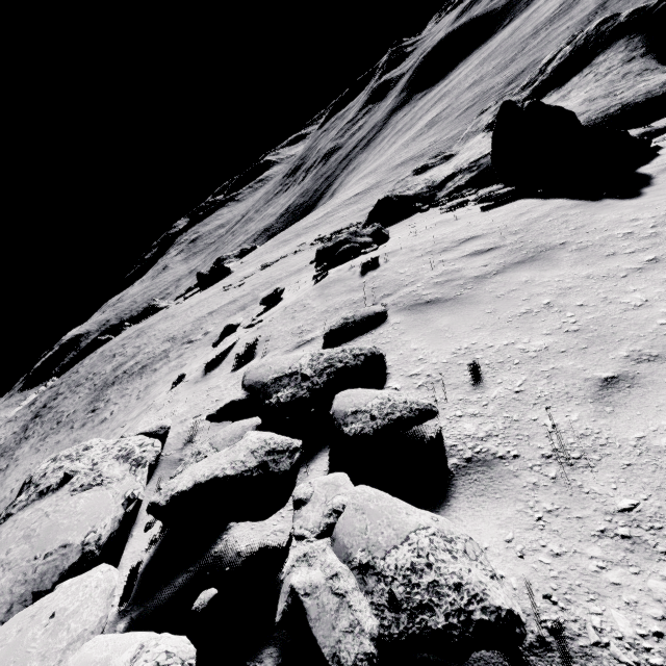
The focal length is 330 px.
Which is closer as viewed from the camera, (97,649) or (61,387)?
(97,649)

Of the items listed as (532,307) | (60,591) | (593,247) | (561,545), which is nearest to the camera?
(561,545)

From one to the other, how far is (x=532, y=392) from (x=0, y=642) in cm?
418

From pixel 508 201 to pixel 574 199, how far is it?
2575mm

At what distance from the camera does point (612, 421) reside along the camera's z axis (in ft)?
8.11

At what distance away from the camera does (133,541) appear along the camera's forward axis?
3.32 m

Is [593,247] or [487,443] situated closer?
[487,443]

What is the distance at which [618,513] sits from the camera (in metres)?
1.98

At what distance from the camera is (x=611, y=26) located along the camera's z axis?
1030 inches

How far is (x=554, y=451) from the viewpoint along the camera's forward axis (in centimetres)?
246

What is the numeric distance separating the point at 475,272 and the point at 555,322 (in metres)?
2.17

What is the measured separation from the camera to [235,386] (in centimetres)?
588

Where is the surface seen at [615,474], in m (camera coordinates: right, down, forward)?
(1.84, 0.92, 2.17)

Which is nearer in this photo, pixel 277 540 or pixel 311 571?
pixel 311 571

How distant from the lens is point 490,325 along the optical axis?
413 centimetres

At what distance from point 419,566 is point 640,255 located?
4775mm

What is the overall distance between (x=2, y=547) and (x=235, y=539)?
6.63 ft

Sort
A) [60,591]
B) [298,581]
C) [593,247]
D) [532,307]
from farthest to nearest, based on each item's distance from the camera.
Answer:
1. [593,247]
2. [532,307]
3. [60,591]
4. [298,581]

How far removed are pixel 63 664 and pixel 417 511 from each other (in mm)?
2197

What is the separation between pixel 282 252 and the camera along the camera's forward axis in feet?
135

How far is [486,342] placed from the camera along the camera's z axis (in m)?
3.87

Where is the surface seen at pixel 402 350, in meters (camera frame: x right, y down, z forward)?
(0.93, 0.23, 4.45)

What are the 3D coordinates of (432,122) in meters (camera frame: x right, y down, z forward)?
(20.39, -43.23, 68.31)
